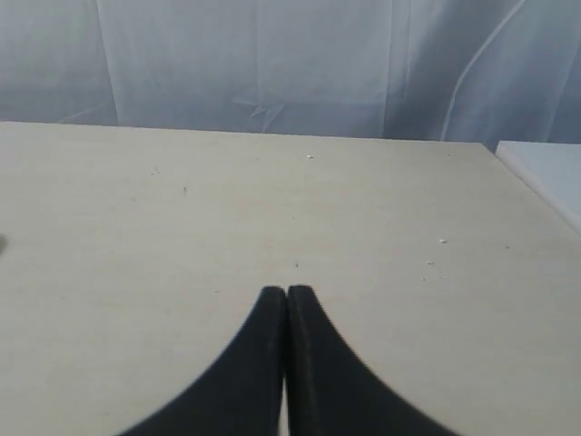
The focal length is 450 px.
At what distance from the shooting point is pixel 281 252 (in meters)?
0.45

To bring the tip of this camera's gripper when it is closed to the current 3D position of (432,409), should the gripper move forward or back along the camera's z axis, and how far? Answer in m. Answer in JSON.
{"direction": "forward", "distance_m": 0.190}

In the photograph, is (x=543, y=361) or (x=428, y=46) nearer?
(x=543, y=361)

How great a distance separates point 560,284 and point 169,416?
1.523ft

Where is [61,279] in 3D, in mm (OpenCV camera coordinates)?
(-200, 70, 396)

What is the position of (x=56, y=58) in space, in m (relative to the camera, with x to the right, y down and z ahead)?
(-0.395, -0.239, 0.768)

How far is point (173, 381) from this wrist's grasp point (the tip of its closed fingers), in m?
0.23

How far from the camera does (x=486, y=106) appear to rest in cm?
81.8

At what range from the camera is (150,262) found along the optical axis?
1.386 ft

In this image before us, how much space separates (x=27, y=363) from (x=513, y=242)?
46.5 centimetres

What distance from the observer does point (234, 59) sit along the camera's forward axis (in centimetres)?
76.8

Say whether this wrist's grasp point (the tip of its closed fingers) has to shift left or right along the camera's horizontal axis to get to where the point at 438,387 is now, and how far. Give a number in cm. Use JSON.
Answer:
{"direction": "right", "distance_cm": 10.8}

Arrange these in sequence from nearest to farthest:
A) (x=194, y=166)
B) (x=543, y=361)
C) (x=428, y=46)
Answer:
(x=543, y=361) → (x=194, y=166) → (x=428, y=46)

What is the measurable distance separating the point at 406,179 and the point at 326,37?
0.30 metres

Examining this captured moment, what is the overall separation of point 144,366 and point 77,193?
270 millimetres

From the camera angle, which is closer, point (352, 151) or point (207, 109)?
point (352, 151)

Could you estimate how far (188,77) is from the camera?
0.78 m

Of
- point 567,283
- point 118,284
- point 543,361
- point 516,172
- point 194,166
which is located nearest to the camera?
point 543,361

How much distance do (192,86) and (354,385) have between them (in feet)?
2.54

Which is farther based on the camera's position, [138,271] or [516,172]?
[516,172]

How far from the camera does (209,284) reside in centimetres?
40.1

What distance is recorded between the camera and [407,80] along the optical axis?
0.79 meters

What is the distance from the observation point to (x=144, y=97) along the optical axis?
80.0 centimetres

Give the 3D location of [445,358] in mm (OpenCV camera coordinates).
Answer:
(120, 123, 348)

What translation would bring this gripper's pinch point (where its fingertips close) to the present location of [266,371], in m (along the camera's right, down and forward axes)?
(-0.003, -0.002, -0.044)

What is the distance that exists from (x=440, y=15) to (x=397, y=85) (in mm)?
128

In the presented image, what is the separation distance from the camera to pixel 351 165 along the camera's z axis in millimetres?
629
